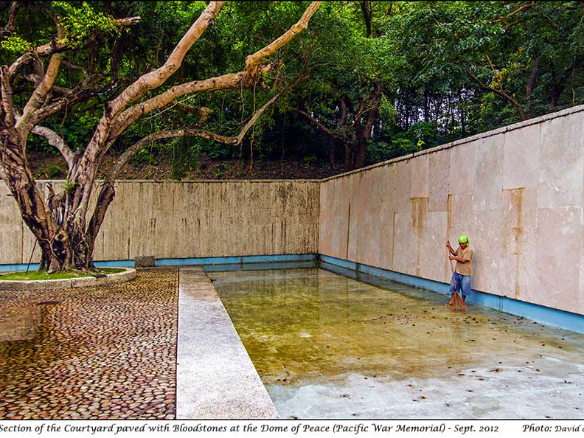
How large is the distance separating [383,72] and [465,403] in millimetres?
10123

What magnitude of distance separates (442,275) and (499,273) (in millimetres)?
1354

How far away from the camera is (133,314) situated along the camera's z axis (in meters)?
5.85

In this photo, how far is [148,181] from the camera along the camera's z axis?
1247 centimetres

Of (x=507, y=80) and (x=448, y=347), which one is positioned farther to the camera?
(x=507, y=80)

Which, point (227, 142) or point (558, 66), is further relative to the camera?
point (558, 66)

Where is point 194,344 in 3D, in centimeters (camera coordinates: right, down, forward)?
(-89, 115, 430)

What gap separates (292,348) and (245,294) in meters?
3.58

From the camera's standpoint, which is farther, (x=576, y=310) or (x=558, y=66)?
(x=558, y=66)

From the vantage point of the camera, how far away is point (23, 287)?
24.6 feet

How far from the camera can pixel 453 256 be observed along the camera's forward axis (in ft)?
22.4

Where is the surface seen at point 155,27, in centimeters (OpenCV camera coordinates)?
(-294, -411, 1014)

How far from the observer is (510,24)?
1053 centimetres

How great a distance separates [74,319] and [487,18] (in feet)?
31.7

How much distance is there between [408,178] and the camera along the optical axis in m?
9.00

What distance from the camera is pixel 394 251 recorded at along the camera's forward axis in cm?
943

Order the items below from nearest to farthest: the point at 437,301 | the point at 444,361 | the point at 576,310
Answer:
the point at 444,361 → the point at 576,310 → the point at 437,301

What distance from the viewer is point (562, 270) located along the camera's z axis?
5.29 metres

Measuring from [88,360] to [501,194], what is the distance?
5476mm

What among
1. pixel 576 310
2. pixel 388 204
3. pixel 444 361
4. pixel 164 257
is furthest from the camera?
pixel 164 257

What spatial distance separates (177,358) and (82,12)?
21.0 feet

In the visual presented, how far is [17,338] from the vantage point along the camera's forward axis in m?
4.69

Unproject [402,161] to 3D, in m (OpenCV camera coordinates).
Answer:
(2.16, -1.14, 9.20)
